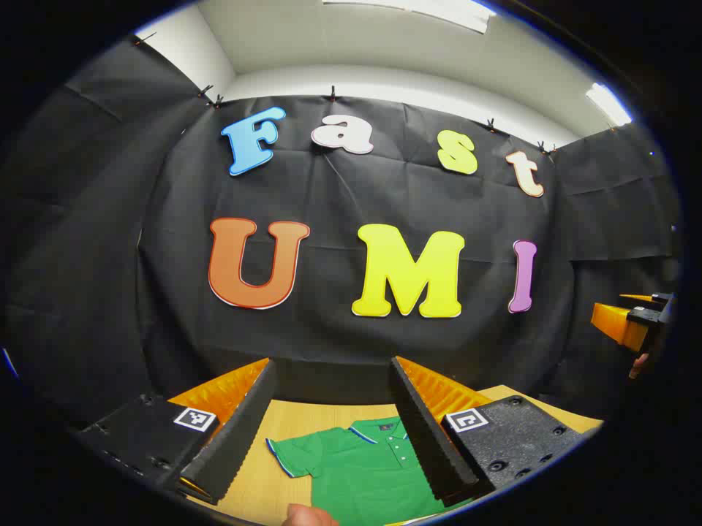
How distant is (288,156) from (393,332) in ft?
2.41

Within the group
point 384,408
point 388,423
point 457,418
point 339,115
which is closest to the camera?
point 457,418

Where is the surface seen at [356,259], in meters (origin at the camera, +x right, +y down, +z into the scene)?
(0.015, -0.010, 0.641)

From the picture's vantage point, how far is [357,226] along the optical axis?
67.4 cm

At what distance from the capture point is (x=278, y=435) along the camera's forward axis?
379 millimetres

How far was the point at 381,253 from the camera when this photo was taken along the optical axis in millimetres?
647

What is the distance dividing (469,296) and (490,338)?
19.1cm

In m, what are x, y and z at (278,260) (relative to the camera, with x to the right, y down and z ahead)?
(-0.203, -0.009, 0.630)

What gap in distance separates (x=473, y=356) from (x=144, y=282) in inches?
43.40

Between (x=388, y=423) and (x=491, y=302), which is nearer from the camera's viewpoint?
(x=388, y=423)

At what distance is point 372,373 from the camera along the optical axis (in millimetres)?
590

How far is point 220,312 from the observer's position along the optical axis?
22.61 inches

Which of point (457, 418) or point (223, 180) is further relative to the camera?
point (223, 180)

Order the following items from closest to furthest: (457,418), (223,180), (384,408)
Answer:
(457,418)
(384,408)
(223,180)

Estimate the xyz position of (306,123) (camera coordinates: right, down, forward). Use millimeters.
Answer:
(-168, -640, 776)

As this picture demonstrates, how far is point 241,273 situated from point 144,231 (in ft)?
1.37

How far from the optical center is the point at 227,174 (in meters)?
0.70

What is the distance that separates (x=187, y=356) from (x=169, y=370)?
0.12 metres

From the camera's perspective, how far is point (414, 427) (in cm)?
8.2

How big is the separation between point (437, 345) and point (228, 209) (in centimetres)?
81.0

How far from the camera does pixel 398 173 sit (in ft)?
2.43

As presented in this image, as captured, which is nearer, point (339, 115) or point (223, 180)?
point (223, 180)

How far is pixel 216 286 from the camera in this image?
590mm
